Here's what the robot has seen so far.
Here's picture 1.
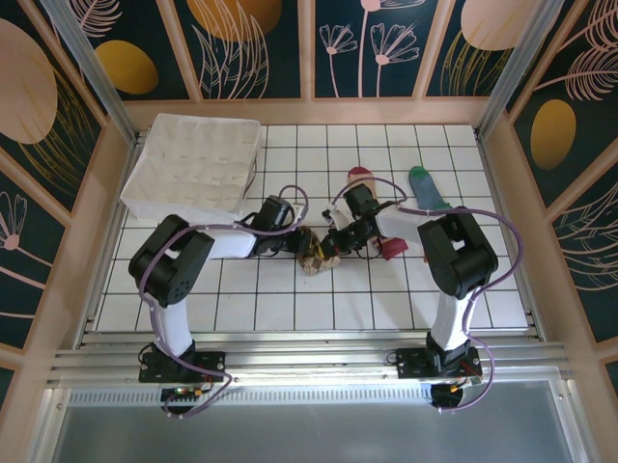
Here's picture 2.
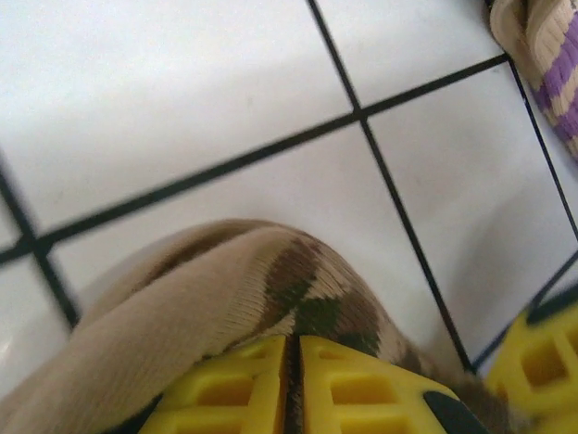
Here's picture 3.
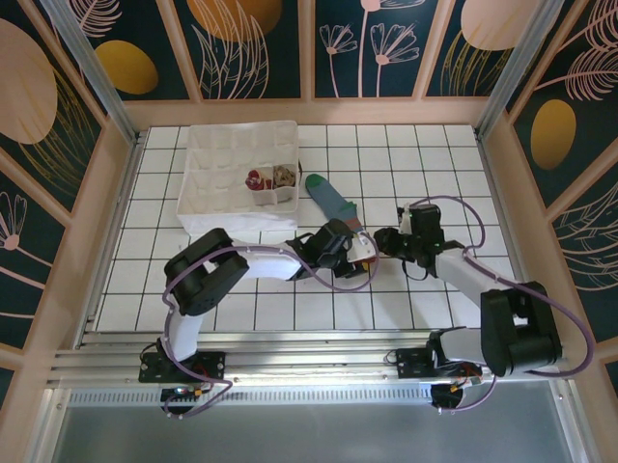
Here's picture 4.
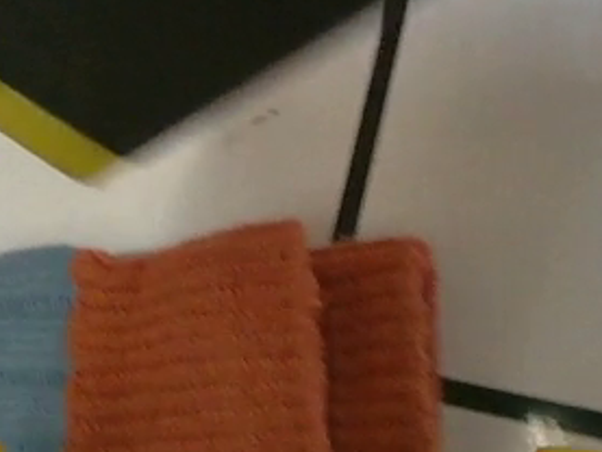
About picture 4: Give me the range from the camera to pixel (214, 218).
~14.8 centimetres
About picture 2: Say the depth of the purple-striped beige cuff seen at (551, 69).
~16.3 centimetres
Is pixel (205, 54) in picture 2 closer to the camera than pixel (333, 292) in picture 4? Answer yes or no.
yes
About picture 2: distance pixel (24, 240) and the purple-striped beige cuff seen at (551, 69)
~20.6 centimetres
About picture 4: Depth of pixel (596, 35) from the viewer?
~14.5 centimetres
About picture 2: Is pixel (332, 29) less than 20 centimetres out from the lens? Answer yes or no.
yes
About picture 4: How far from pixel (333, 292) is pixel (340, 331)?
~0.6 centimetres
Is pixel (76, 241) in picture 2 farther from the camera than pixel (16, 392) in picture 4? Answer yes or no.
no
